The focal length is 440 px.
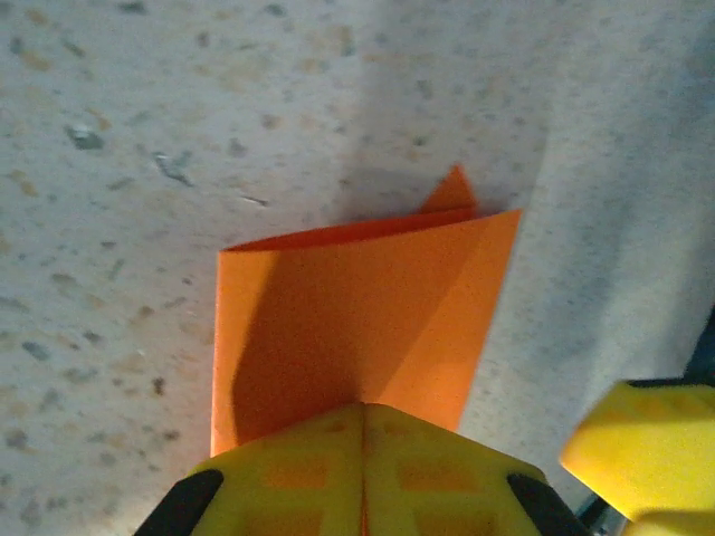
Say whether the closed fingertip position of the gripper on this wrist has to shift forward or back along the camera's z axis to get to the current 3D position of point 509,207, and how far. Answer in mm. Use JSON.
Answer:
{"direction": "forward", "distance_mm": 36}

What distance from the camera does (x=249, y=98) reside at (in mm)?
69

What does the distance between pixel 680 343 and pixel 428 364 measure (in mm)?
417

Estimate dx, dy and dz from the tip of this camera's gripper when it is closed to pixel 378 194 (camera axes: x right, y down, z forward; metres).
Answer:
(0.003, -0.050, 0.000)

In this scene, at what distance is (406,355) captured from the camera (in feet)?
0.335

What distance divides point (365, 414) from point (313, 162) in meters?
0.048

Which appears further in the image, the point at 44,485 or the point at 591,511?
the point at 591,511

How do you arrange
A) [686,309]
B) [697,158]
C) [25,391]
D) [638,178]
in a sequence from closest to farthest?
[25,391] → [638,178] → [697,158] → [686,309]

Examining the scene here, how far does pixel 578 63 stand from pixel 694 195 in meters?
0.193

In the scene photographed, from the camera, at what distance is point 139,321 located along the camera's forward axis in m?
0.069

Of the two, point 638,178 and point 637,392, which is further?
point 638,178

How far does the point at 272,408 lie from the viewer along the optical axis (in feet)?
0.244

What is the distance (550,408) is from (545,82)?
166 millimetres

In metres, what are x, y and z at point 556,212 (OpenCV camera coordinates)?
(0.069, -0.019, 0.150)

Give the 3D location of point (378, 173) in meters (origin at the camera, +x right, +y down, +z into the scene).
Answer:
(0.004, -0.020, 0.091)

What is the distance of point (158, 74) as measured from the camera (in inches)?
2.33

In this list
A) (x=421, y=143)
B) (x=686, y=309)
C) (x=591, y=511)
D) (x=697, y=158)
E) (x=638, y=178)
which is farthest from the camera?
(x=591, y=511)

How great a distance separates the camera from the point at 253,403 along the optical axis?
71mm

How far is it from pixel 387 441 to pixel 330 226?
0.137ft

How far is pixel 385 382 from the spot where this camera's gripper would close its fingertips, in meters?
0.011

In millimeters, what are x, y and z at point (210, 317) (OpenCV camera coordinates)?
(-26, 9, 78)

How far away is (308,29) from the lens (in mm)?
71

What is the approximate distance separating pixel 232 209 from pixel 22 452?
1.92 inches

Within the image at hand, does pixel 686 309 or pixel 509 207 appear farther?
pixel 686 309

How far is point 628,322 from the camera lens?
0.859ft

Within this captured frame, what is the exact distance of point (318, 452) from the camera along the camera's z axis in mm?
69

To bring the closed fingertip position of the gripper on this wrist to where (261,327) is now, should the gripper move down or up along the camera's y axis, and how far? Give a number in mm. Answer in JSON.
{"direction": "up", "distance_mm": 25}
